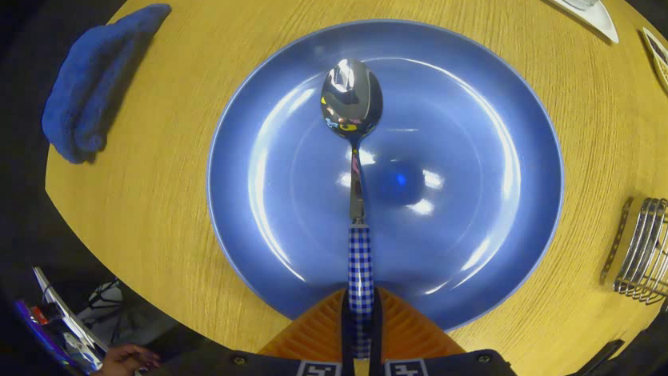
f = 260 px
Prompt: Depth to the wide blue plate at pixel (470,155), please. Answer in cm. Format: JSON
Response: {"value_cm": 14.0}

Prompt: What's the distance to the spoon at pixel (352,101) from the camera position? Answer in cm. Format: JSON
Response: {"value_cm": 14.0}

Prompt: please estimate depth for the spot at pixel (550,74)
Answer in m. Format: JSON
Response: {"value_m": 0.130}

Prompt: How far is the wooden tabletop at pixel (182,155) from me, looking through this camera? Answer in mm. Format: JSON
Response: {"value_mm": 194}

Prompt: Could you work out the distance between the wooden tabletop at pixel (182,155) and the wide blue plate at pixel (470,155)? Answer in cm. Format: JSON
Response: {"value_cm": 21.6}

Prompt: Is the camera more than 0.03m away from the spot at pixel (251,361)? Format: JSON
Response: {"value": true}

